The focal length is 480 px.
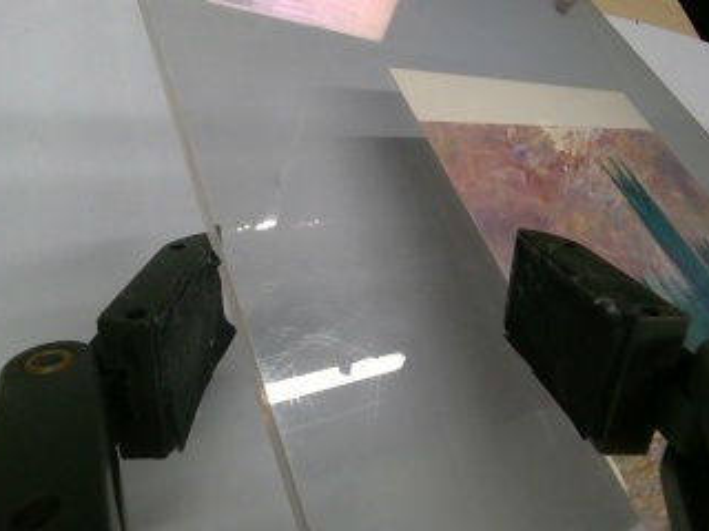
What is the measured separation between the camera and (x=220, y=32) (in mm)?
154

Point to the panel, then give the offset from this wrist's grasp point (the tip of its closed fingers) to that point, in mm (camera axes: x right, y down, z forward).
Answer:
(364, 222), offset (-2, -16, 43)

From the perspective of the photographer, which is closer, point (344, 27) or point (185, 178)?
point (185, 178)

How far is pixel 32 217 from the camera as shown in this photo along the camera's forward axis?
10.7cm

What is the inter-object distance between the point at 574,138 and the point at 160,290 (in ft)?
0.520

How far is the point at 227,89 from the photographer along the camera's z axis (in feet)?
0.482

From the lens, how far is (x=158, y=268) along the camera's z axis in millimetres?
81

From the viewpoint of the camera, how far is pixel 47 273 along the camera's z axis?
0.343ft

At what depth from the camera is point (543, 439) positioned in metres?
0.155

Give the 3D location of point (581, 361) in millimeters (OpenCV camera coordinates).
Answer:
(38, 16, 81)

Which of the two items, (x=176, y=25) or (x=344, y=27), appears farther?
(x=344, y=27)

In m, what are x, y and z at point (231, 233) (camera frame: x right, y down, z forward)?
(-0.034, -0.009, 0.130)

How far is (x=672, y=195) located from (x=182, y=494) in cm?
19.3

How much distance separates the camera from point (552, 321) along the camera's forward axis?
8.8 cm

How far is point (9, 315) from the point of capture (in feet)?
0.322

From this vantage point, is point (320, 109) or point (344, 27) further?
point (344, 27)

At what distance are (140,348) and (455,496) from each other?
0.343 feet

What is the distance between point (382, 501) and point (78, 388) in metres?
0.090
